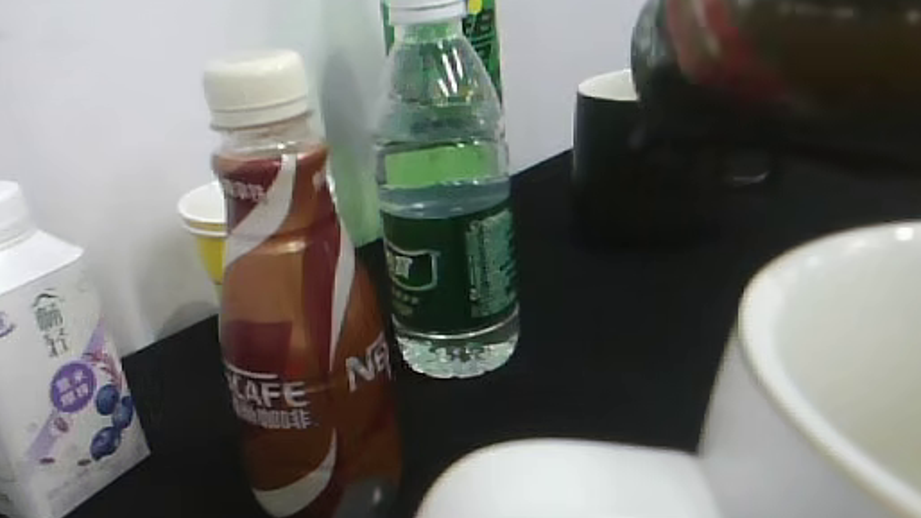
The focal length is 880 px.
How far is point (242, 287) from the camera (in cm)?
28.6
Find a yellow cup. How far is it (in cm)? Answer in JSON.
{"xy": [201, 219], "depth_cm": 39.0}
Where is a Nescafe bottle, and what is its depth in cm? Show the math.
Position in the image: (298, 307)
Endpoints: (221, 298), (368, 278)
Size in the image = √((368 − 221)² + (298 − 278)²) = 148 px
True size ≈ 5.0 cm
Distance = focal length × true size / size in the image = 880 × 5.0 / 148 = 29.7 cm
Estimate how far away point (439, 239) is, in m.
0.37
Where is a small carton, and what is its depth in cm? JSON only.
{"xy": [17, 352], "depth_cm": 31.4}
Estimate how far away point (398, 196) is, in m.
0.37
